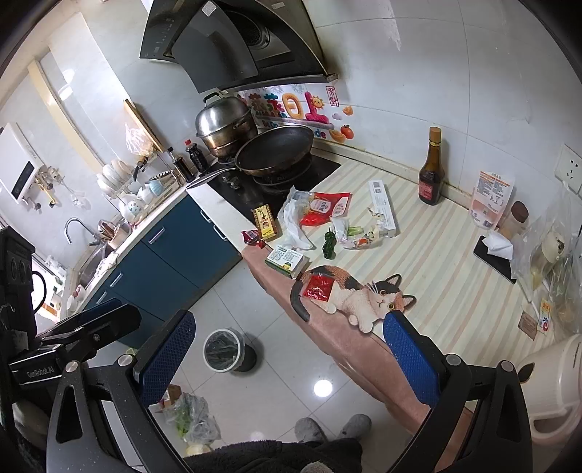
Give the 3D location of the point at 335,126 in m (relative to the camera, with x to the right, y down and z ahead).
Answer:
(0.178, -0.466, 0.766)

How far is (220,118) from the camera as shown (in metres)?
0.862

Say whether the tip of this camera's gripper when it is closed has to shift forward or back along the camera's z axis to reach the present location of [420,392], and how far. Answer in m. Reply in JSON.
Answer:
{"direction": "back", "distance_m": 0.062}

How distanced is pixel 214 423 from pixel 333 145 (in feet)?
5.447

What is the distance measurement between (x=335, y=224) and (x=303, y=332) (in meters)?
0.851

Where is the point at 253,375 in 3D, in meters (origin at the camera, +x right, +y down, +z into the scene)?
(-0.212, 0.770, 1.179)

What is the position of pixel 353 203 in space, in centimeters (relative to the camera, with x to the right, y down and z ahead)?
(20.1, -13.6, 67.5)

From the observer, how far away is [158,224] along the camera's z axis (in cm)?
114.2

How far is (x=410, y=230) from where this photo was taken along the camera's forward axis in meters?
0.552

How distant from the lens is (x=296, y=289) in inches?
22.21

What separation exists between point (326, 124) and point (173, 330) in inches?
35.42

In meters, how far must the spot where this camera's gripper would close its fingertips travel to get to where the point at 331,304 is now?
0.406

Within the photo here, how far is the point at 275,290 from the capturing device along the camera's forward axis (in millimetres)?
584

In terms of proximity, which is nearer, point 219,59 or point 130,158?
point 219,59

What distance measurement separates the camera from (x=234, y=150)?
3.258ft

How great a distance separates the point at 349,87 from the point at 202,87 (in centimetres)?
69.1

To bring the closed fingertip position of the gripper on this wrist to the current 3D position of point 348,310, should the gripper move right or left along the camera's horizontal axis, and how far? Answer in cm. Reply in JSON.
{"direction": "right", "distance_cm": 13.5}

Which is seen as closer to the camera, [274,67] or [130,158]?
[274,67]

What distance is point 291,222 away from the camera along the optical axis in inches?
26.09

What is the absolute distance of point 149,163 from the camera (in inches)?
40.26

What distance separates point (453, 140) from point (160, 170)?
1549 millimetres

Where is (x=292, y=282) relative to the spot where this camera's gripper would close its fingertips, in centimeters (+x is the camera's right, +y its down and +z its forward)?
(0.7, 5.6, 45.1)

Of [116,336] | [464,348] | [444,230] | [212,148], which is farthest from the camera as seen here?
[212,148]

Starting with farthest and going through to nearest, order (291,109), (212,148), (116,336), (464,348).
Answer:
(212,148)
(291,109)
(464,348)
(116,336)

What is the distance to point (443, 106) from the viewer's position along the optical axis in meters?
0.374

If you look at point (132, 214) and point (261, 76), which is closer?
point (261, 76)

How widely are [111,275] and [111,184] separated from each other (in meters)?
0.551
